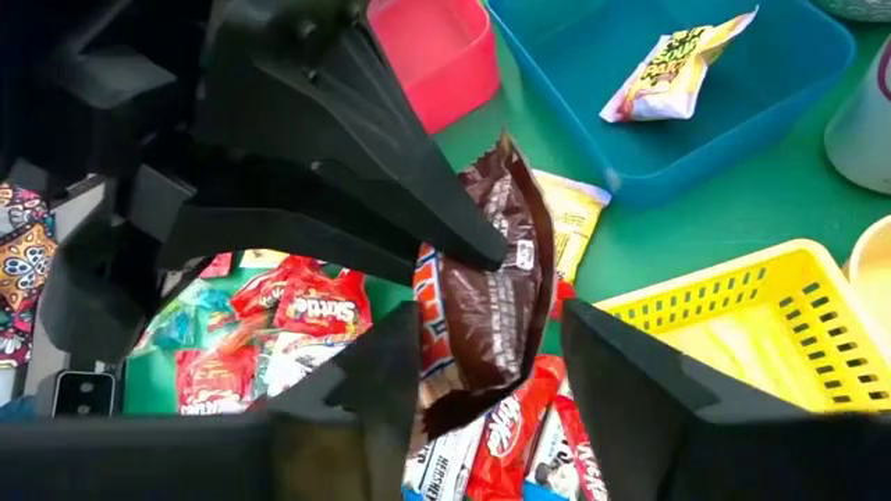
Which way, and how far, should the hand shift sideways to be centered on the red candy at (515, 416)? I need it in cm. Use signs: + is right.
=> 3.1
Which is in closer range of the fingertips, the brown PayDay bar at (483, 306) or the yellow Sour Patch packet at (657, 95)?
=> brown PayDay bar
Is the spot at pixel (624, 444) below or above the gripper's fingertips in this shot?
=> Below
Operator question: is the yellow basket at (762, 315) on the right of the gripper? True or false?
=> True
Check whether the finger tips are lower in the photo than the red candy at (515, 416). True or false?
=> False
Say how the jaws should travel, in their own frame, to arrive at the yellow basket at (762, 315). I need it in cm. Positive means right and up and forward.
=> (16.3, -6.3, 12.1)
